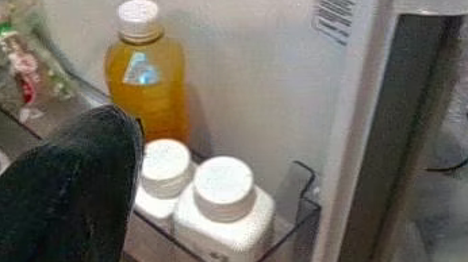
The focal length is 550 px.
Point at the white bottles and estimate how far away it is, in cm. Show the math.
Pixel: (207, 204)
Edge pixels: (191, 185), (267, 246)
Span in the image = sqrt((267 - 191)**2 + (246 - 185)**2) = 97 px
Actual span ~ 6.6 cm
Depth = focal length * actual span / span in the image = 550 * 6.6 / 97 = 37.4 cm
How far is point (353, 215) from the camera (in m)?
0.413
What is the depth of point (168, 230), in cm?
40.2
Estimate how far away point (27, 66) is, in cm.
54.9
